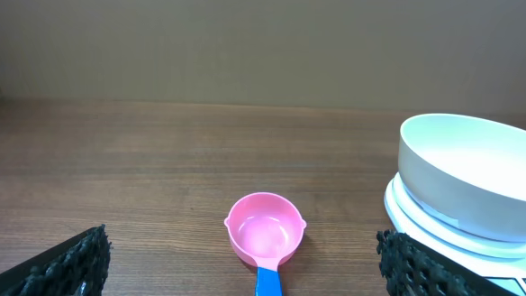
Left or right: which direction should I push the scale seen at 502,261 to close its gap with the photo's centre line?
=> Left
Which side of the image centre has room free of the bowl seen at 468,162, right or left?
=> Left
